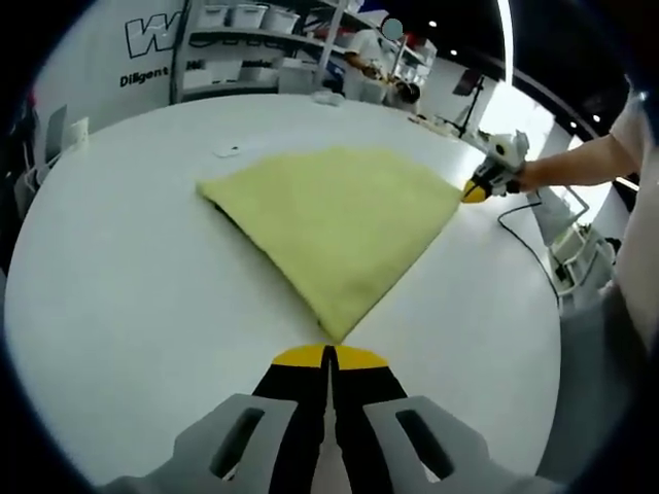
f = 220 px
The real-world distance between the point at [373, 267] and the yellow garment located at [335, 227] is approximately 5.3cm.
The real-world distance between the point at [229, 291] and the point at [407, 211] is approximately 22.6cm.
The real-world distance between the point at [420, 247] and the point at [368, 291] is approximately 9.7cm.
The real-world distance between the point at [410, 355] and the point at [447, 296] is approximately 7.9cm.
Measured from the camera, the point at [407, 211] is 26.9cm away.
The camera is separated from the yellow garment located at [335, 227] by 20.9cm.
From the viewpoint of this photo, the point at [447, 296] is 18.7cm away.
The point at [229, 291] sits 14.0cm from the camera.
